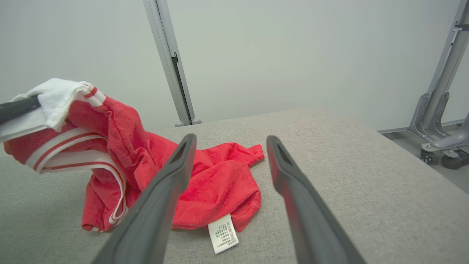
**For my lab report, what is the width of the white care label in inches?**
1 in

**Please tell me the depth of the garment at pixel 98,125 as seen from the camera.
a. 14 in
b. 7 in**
b.

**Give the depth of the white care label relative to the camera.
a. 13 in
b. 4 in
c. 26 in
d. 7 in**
d.

